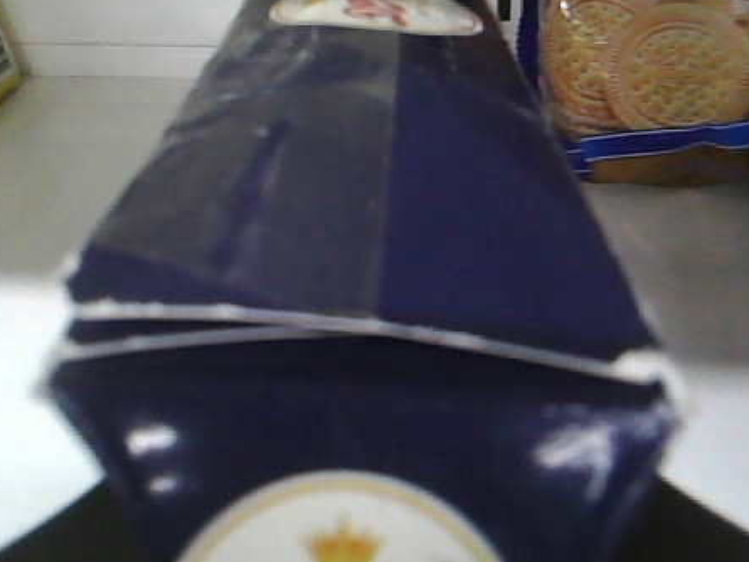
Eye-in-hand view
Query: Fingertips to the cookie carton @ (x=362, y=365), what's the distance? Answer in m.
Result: 0.059 m.
